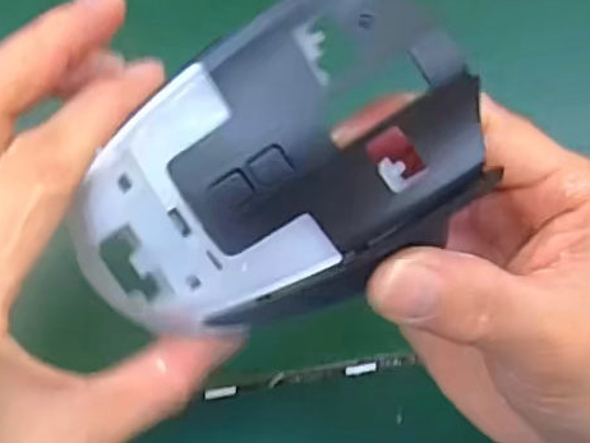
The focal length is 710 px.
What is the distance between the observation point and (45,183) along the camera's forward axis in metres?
0.156

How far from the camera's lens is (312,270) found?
0.161 meters

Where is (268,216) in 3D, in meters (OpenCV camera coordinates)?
(-0.006, -0.001, 0.154)

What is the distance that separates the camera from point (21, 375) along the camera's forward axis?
15.9 cm

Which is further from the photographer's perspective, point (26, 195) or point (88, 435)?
point (88, 435)

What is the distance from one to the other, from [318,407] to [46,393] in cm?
15.1

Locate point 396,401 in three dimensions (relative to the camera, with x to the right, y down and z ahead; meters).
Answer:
(0.042, 0.075, 0.297)

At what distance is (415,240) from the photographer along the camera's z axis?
16.6 cm

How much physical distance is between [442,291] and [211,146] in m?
0.061

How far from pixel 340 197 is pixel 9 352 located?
0.081 m

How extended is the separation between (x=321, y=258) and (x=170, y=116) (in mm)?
46

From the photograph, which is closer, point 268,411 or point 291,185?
point 291,185

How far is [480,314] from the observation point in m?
0.166

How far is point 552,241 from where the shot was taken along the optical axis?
19.0cm

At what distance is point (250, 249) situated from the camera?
0.159 metres

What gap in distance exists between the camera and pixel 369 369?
0.300 m

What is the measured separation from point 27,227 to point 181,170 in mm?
36

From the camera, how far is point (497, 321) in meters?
0.167

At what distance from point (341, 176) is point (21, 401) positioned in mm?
90

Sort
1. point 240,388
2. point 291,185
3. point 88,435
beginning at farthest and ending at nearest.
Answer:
point 240,388 > point 88,435 > point 291,185

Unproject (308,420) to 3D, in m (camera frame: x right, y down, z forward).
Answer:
(0.006, 0.082, 0.294)

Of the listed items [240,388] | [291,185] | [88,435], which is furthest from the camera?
[240,388]

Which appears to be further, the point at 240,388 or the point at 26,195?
the point at 240,388
